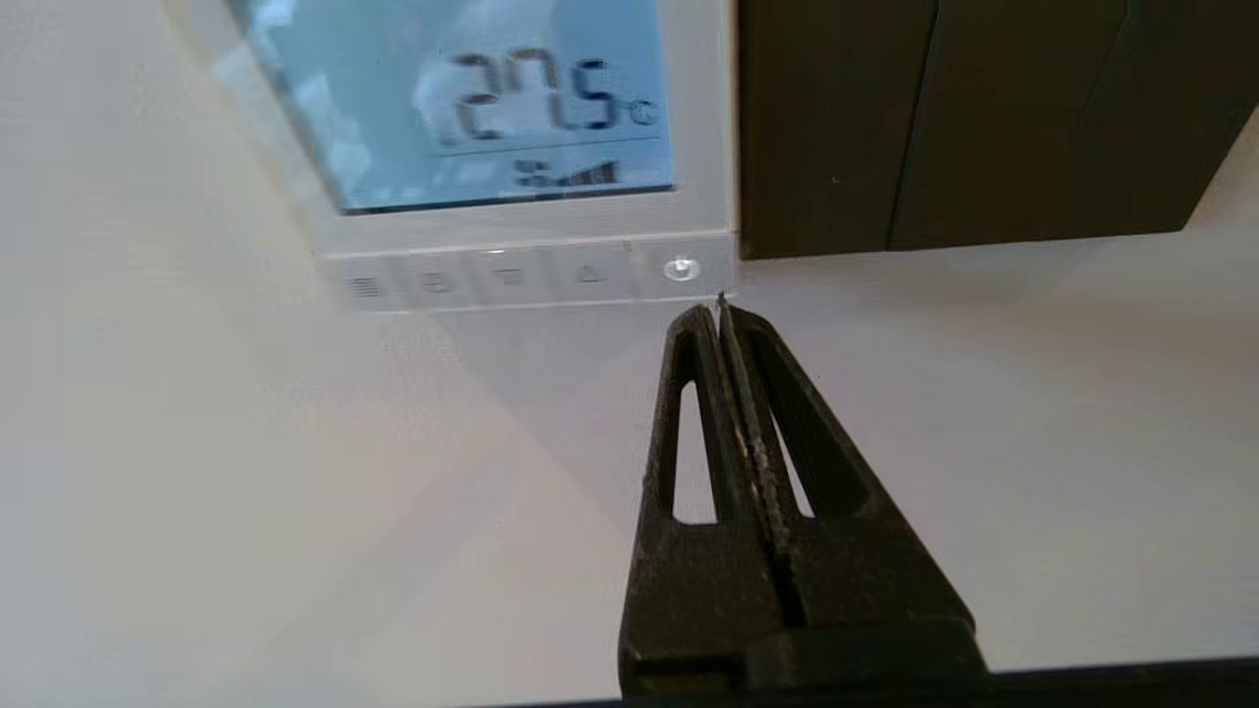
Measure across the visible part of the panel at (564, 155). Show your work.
True span ≈ 8.1 cm
Edges: (265, 155), (732, 155)
Span in the image = 732 − 265 = 467 px
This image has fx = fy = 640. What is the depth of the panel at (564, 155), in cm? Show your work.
Distance from the camera = focal length × true span ÷ span in the image = 640 × 8.1 ÷ 467 = 11.1 cm
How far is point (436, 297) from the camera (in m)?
0.13
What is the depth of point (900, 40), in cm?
9.5
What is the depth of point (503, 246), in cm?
12.1
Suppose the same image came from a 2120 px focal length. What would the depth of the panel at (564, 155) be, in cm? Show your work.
Distance from the camera = focal length × true span ÷ span in the image = 2120 × 8.1 ÷ 467 = 36.8 cm
